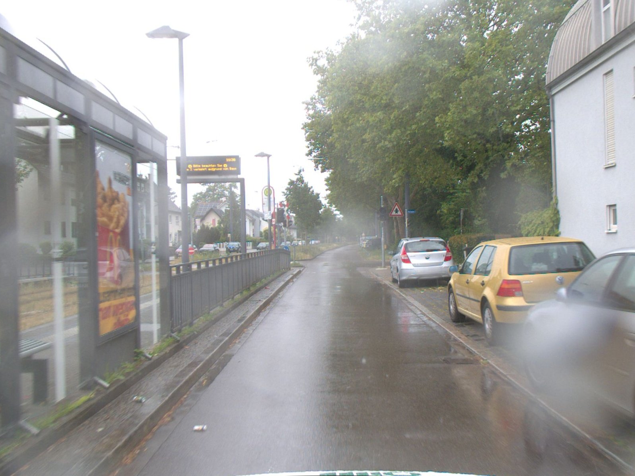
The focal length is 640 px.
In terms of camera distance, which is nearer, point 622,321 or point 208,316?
point 622,321

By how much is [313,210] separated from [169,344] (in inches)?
2107

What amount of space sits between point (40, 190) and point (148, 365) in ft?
171

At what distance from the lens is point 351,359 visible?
830 centimetres

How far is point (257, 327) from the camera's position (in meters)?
11.6

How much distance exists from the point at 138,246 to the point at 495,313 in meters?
4.92

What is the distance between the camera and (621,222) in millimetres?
15356

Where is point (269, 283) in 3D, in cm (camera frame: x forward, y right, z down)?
(2048, -151, 137)

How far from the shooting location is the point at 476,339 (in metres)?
9.65

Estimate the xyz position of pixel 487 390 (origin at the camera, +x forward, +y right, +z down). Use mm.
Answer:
(8324, 2218, 1897)

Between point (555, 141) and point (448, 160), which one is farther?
point (448, 160)

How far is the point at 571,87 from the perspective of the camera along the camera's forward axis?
18299mm

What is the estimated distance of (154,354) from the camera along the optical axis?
7.28m

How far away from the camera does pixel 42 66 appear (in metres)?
4.59

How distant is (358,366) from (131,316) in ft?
9.10

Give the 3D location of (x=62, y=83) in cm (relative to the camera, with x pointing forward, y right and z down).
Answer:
(500, -197, -114)

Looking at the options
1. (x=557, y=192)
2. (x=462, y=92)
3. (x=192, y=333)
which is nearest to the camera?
(x=192, y=333)

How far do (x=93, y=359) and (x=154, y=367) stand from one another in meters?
1.56

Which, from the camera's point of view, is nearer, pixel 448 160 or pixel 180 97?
pixel 180 97

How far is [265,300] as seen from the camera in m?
15.7

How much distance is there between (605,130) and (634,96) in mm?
1678

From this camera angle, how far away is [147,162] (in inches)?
318

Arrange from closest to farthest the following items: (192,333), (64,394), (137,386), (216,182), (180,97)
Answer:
1. (64,394)
2. (137,386)
3. (192,333)
4. (180,97)
5. (216,182)
